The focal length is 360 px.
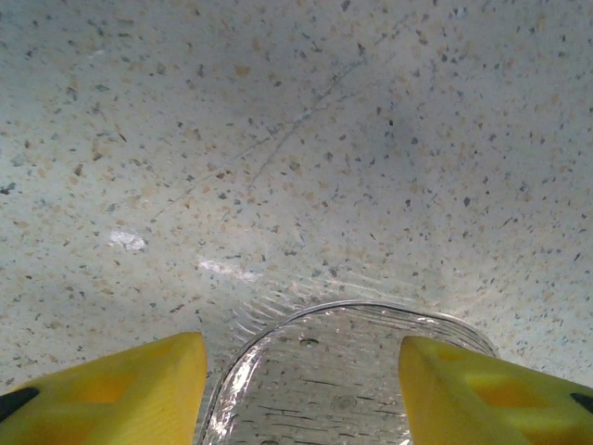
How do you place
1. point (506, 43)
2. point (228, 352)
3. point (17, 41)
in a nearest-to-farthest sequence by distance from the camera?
point (17, 41)
point (506, 43)
point (228, 352)

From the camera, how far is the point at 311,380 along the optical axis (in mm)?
180

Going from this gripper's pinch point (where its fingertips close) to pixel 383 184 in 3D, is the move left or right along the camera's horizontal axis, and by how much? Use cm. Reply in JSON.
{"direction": "right", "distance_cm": 3.5}

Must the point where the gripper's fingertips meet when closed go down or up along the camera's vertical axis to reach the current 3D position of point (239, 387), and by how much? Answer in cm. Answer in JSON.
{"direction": "down", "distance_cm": 4.6}

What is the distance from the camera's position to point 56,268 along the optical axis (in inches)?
5.63

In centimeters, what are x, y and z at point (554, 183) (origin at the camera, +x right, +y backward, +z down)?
(11.7, -16.2, -1.8)

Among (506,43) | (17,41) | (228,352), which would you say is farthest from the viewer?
(228,352)

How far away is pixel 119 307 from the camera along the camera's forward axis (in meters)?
0.153

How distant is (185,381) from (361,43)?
123 mm

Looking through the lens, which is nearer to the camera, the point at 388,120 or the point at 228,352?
the point at 388,120

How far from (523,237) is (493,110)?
64mm

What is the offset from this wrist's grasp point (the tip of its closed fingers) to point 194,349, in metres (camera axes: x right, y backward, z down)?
(-0.025, 0.009, -0.004)

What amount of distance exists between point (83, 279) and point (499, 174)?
0.596 ft

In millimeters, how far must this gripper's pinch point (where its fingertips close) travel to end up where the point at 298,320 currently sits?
75

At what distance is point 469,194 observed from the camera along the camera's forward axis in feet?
0.518

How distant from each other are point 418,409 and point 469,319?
118 mm

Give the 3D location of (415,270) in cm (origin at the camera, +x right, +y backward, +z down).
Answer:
(5.5, -16.7, 2.2)

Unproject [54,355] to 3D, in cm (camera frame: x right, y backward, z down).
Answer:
(-10.6, -15.6, 5.8)

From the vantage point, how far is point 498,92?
144mm

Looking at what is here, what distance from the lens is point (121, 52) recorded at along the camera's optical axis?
4.76 inches

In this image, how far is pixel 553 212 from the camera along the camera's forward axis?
0.550ft

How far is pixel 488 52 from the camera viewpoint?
13.8 centimetres

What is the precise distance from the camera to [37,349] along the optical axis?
0.505ft

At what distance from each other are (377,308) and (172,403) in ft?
0.385

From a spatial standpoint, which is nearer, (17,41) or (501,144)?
(17,41)

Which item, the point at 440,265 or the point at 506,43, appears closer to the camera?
the point at 506,43
